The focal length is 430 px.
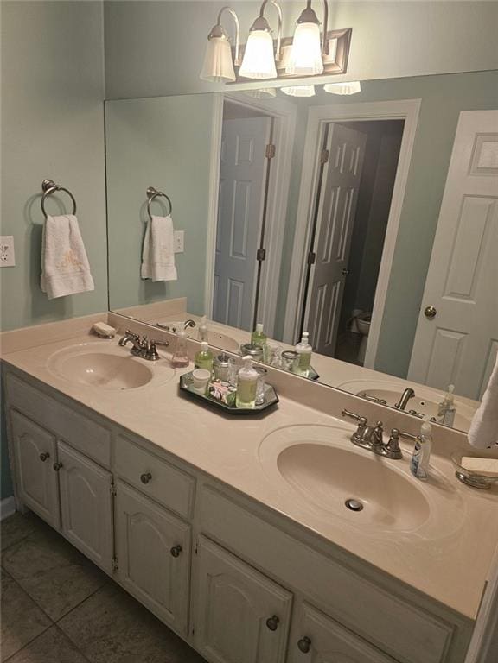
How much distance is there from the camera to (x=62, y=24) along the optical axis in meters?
1.61

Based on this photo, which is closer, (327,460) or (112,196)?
(327,460)

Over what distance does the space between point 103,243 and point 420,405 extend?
4.92 feet

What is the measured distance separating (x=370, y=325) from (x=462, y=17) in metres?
0.83

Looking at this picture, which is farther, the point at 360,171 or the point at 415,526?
the point at 360,171

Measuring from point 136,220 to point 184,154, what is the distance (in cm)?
36

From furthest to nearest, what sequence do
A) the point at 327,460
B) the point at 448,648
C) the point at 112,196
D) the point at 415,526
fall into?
the point at 112,196 > the point at 327,460 > the point at 415,526 > the point at 448,648

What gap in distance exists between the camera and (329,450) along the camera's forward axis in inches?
49.1

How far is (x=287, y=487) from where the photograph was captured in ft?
3.43

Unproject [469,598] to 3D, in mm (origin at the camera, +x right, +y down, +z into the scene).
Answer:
(395, 481, 777)

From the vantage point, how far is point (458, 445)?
1.20m

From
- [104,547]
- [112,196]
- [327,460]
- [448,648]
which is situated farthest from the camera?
[112,196]

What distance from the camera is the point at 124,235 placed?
196 centimetres

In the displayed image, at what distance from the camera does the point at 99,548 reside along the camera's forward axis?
5.04ft

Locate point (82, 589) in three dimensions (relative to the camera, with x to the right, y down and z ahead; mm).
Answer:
(-624, 968, 1621)

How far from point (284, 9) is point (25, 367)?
150 centimetres

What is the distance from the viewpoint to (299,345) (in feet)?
4.99

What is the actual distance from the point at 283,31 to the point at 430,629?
5.25 feet

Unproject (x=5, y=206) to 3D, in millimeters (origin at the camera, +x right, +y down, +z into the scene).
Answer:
(-897, -461, 1594)

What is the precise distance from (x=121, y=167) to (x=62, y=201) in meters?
0.30

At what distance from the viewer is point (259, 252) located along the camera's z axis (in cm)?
160

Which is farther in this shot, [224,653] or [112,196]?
[112,196]

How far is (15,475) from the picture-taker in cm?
186
